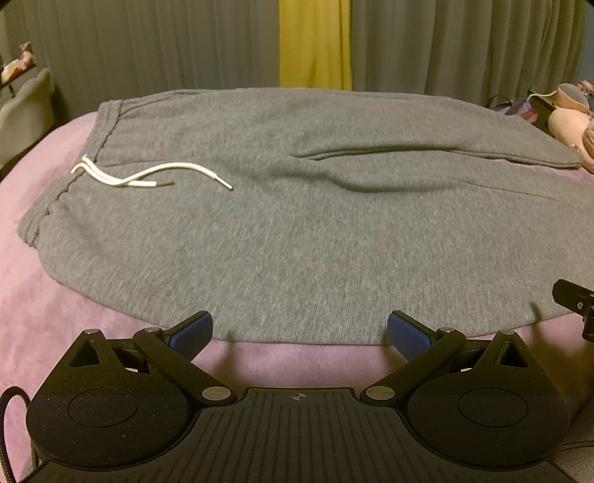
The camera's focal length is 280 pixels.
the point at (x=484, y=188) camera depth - 0.308 metres
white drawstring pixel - (x=147, y=183)
